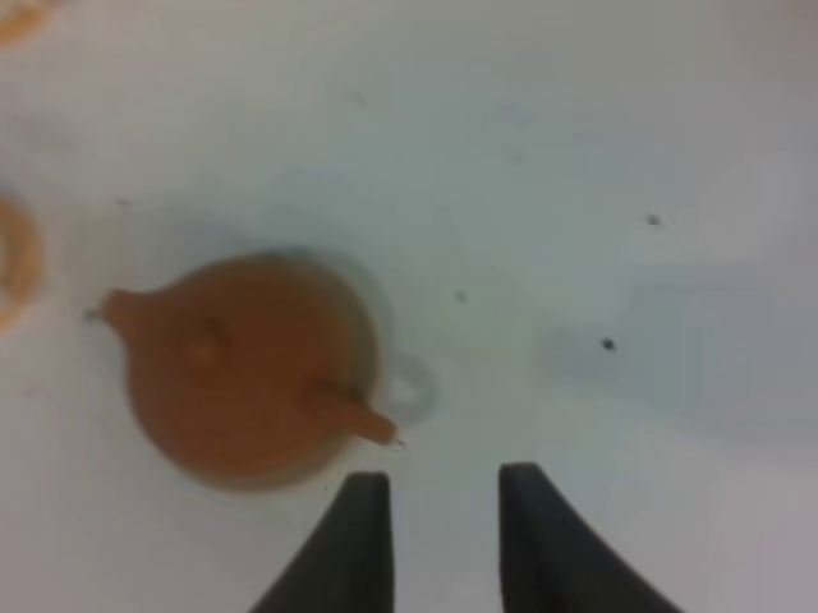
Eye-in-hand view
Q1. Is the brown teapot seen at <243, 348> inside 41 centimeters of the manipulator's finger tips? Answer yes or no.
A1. yes

